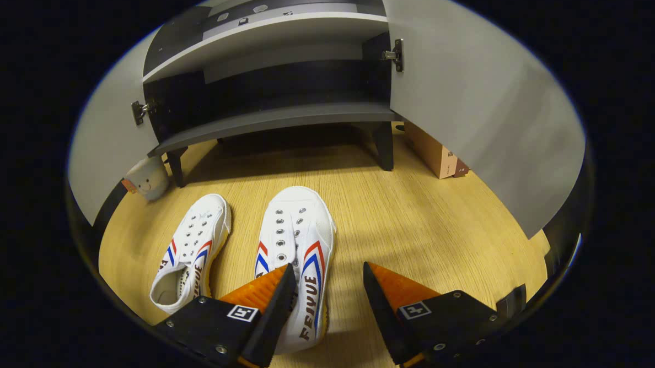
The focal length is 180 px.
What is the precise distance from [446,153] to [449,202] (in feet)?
0.347

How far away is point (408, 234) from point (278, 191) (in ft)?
0.783

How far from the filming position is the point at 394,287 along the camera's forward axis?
9.3 centimetres

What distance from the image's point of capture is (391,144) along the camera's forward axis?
314 millimetres

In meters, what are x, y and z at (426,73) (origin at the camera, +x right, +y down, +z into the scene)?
(0.112, -0.141, 0.136)

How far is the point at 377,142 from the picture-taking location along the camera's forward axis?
319 mm

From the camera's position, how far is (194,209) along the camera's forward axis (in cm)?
22.9

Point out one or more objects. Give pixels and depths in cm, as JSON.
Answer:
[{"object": "shoe cabinet", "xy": [280, 120], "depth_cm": 24.6}]

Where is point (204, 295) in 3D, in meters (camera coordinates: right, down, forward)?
(-0.143, 0.147, 0.125)

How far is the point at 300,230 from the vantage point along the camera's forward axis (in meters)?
0.197

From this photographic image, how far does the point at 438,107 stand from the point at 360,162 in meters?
0.249

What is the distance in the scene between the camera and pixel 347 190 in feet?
1.029

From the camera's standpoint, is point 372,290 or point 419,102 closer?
point 372,290

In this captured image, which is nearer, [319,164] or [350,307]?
[350,307]

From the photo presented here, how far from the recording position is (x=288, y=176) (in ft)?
1.163

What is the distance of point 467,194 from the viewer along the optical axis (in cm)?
27.7

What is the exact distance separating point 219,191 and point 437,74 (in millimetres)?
430

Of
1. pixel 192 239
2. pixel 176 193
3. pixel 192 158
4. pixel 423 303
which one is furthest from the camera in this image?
pixel 192 158
